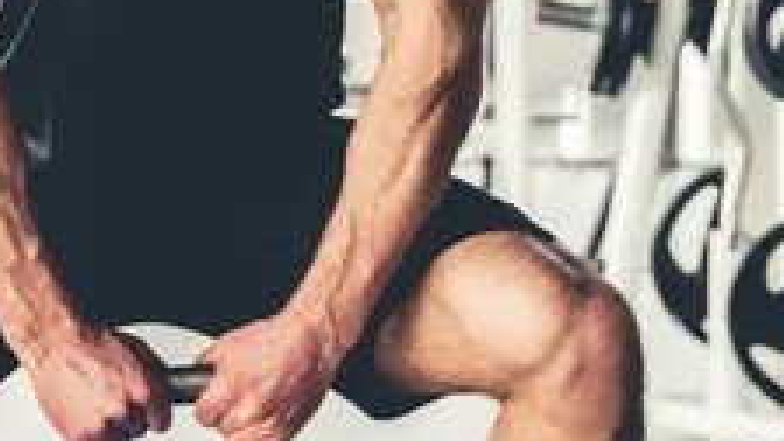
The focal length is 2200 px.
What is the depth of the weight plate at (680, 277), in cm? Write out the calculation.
Edges: (708, 167), (690, 337)
True size ≈ 28.3 cm
Size in pixels = sqrt((708 - 690)^2 + (337 - 167)^2) = 171 px
Distance from the camera = focal length * true size / size in pixels = 2200 * 28.3 / 171 = 364.1 cm
